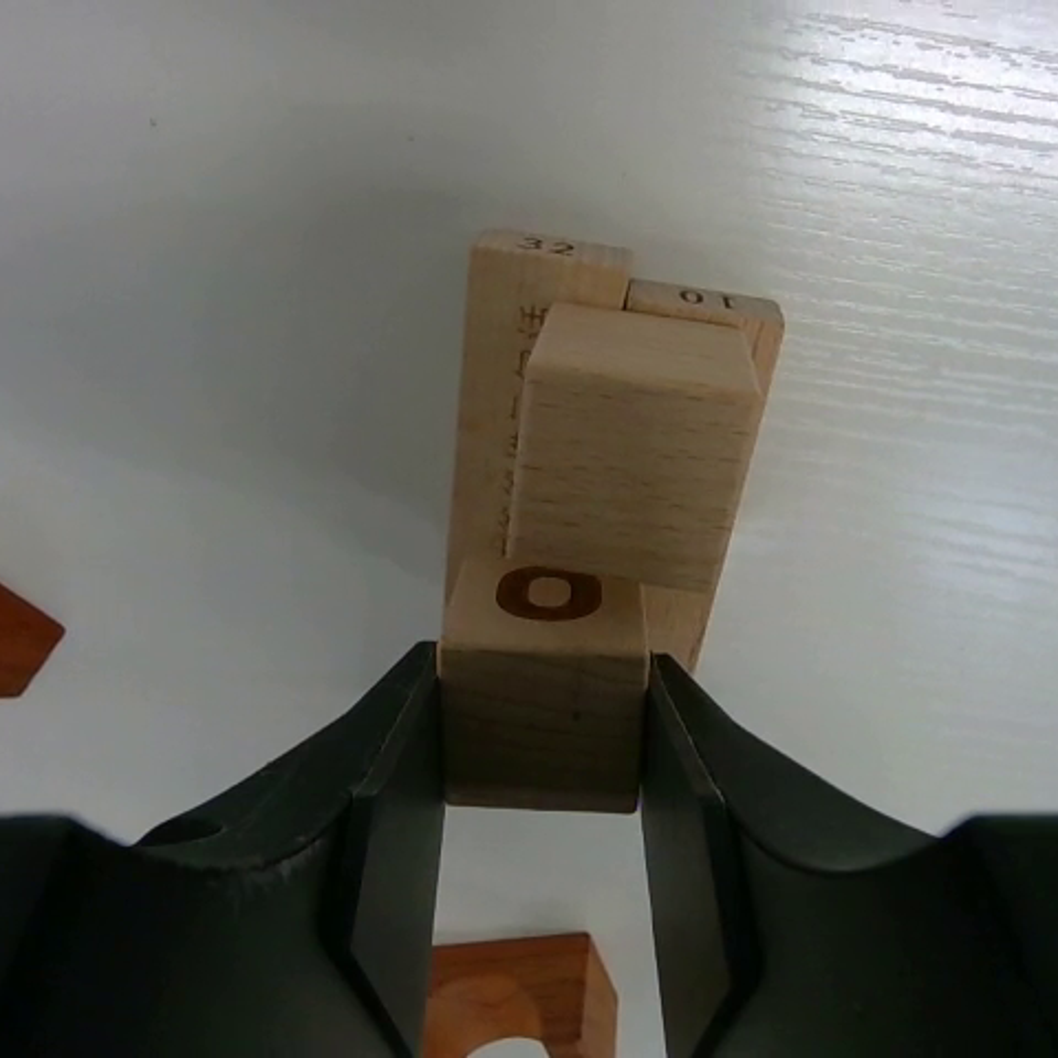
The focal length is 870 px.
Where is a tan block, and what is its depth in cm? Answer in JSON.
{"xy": [642, 406], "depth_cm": 10.7}
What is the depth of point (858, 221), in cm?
13.4
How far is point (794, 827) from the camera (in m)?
0.07
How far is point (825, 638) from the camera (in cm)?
17.3
